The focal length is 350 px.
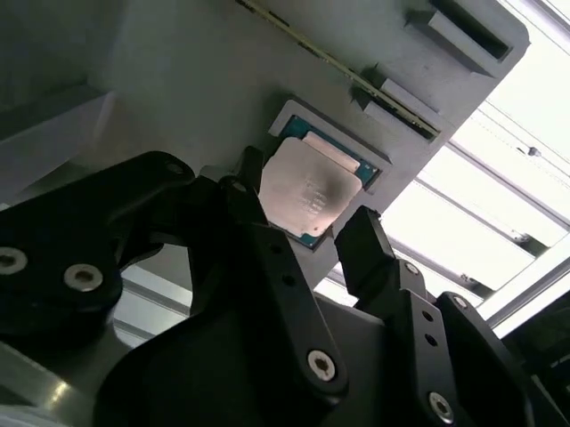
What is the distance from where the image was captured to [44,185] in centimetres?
18.6

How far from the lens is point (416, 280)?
4.49 inches

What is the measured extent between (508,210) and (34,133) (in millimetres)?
222

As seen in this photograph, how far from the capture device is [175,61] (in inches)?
6.01

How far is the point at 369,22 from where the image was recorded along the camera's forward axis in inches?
5.61

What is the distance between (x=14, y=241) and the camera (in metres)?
0.061

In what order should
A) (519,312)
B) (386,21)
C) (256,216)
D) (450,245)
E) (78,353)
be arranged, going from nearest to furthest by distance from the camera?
(78,353)
(256,216)
(386,21)
(450,245)
(519,312)

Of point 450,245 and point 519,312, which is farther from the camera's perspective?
point 519,312

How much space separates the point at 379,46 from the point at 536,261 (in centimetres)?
15.9

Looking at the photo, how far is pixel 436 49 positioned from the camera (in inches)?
5.73

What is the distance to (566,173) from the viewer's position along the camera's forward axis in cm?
18.0

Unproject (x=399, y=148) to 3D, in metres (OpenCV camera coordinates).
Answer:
(0.055, -0.030, 0.167)

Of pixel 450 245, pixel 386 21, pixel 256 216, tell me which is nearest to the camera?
pixel 256 216

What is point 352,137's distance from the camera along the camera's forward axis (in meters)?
0.159

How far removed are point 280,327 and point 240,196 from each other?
0.052 m

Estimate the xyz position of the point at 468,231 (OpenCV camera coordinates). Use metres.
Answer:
(0.105, 0.011, 0.199)

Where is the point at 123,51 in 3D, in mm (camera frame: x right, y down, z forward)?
(-69, -70, 151)

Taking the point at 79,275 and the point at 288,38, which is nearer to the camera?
the point at 79,275

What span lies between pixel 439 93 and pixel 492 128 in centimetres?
3.8

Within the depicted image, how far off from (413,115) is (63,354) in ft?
0.441

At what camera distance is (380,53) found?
14.8 cm

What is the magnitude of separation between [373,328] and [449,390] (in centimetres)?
2.2
